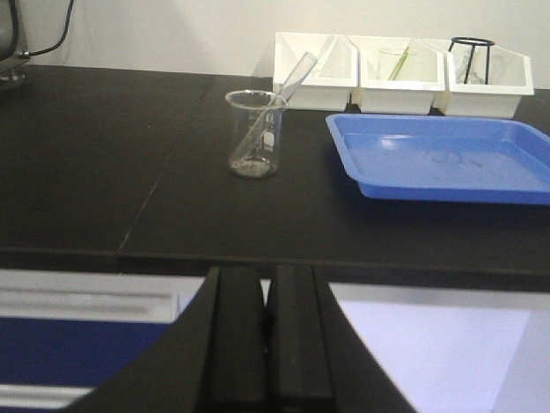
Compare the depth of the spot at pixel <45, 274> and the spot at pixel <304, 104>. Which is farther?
The spot at pixel <304, 104>

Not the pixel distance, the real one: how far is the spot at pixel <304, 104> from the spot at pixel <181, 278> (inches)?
Approximately 19.5 inches

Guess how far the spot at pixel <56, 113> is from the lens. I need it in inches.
Approximately 28.8 inches

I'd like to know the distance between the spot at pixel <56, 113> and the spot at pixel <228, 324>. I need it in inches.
Approximately 29.7 inches

